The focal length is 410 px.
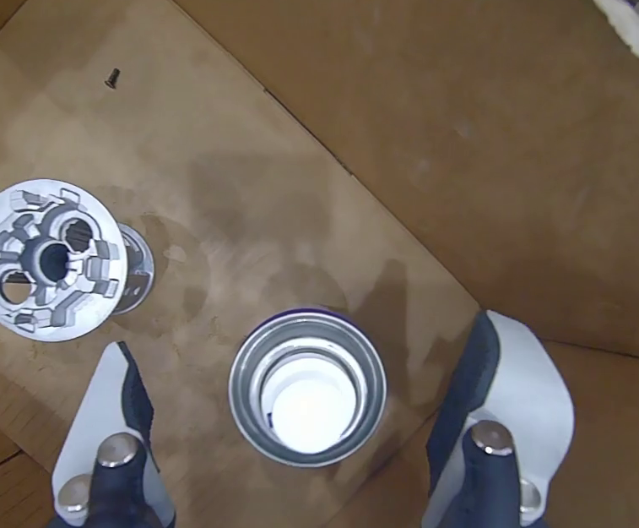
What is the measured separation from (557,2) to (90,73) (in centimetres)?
19.7

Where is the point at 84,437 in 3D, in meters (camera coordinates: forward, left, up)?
(0.083, 0.050, -0.037)

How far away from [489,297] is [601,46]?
133 mm

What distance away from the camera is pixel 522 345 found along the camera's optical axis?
89 millimetres

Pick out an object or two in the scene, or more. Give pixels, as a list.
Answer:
- metal can [306, 389]
- flanged metal spool [41, 262]

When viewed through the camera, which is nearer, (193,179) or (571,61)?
(571,61)

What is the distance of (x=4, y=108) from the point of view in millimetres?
194

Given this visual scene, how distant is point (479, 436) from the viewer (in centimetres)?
7.4

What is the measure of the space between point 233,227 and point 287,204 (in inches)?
1.11

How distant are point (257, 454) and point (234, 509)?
32 millimetres

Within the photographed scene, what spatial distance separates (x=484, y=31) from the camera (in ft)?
0.32

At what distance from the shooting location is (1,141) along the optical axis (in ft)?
0.64

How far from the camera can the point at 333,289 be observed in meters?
0.20

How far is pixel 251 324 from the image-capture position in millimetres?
199

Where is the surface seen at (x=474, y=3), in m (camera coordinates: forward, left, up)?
(0.094, -0.035, 0.058)

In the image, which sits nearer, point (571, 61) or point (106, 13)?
point (571, 61)

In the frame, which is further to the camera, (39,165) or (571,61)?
(39,165)

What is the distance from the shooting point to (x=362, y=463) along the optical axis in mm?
202
